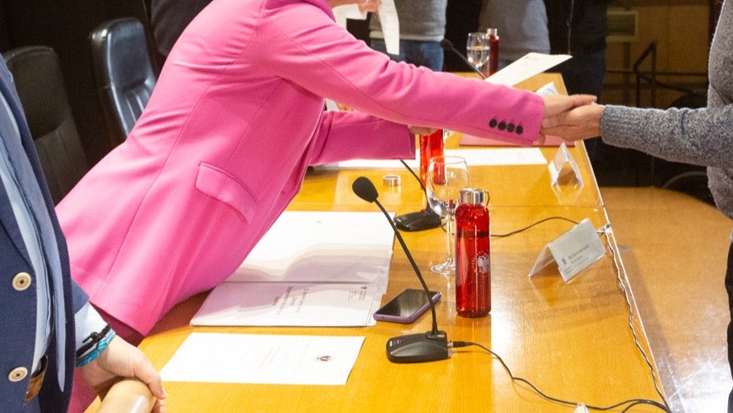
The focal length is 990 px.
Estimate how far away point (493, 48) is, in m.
3.566
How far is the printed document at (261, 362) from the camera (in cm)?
135.5
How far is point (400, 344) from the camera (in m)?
1.363
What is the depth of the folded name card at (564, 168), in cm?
233.8
